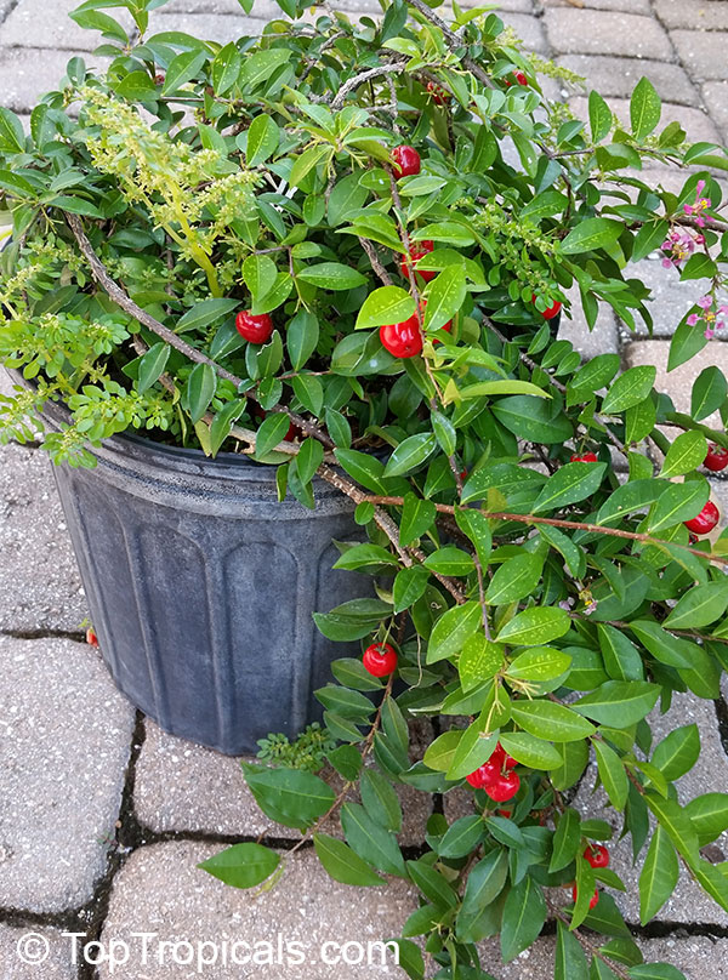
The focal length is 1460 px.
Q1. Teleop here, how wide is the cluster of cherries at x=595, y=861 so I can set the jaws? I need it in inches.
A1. 0.6 inches

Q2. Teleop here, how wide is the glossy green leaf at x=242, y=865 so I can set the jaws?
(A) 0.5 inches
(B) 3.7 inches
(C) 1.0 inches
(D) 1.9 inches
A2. (C) 1.0 inches

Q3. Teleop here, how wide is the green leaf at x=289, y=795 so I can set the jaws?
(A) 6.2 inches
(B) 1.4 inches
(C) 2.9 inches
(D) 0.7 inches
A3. (B) 1.4 inches

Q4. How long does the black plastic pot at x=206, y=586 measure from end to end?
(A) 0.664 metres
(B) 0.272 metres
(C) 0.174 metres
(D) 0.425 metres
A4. (B) 0.272 metres

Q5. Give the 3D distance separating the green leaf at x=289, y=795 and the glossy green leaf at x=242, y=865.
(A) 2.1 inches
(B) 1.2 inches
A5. (A) 2.1 inches

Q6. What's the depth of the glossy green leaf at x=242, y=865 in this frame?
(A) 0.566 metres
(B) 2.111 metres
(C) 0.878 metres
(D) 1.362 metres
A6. (C) 0.878 metres

